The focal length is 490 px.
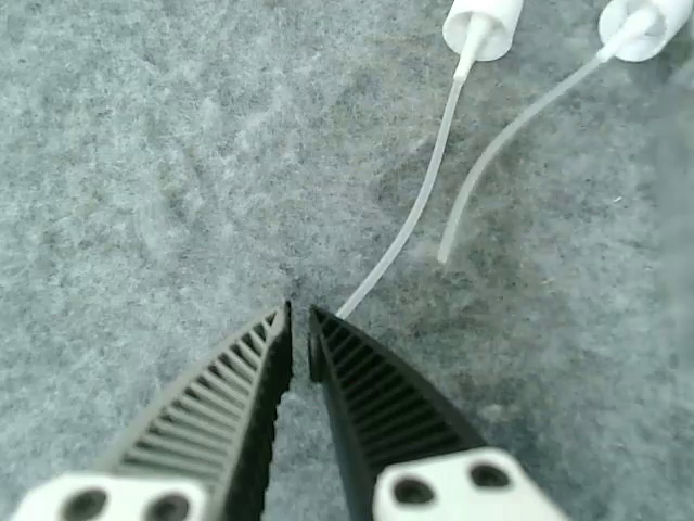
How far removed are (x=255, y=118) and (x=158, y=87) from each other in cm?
3.8

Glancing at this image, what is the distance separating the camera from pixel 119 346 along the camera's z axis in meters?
0.16

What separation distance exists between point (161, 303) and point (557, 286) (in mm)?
129

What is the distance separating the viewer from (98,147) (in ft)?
0.57

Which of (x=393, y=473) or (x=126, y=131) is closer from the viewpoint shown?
(x=393, y=473)

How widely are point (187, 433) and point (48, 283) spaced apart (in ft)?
0.35

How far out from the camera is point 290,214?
0.17 meters

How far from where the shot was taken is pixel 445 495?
0.233 feet

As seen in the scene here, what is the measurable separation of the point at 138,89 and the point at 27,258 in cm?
7.1

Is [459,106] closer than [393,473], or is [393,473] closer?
[393,473]

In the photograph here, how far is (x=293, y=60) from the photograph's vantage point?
0.580 ft

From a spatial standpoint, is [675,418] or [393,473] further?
[675,418]

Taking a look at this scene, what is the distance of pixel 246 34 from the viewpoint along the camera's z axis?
180mm

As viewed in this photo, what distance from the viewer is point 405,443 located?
8.9 cm

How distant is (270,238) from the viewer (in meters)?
0.17

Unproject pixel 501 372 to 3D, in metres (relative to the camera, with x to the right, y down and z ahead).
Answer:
(0.048, 0.033, 0.152)

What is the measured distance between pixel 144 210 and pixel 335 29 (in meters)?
0.09

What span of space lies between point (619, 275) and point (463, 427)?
9.5 centimetres

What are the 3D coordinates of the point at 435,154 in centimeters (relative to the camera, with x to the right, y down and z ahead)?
(3.0, -3.8, 16.7)

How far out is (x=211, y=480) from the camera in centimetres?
8.0

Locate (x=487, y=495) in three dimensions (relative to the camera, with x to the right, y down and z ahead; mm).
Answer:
(20, 33, 71)
